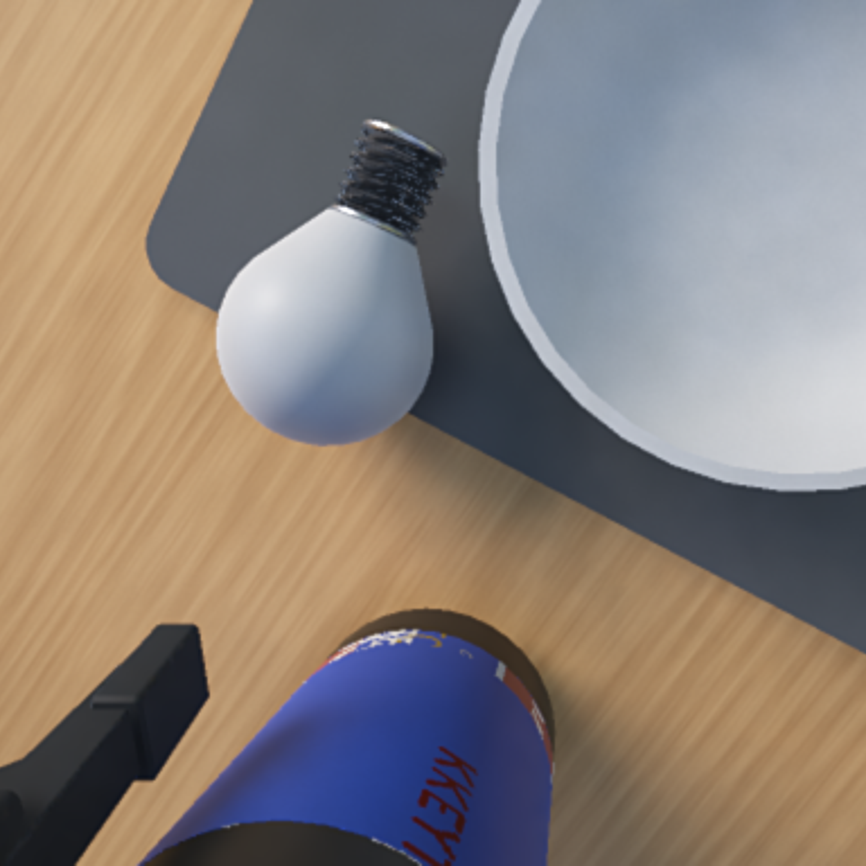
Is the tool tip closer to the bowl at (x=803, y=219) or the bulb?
bulb
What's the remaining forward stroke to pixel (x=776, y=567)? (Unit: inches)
2.0
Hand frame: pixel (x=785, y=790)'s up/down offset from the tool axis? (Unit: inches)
down 2.4
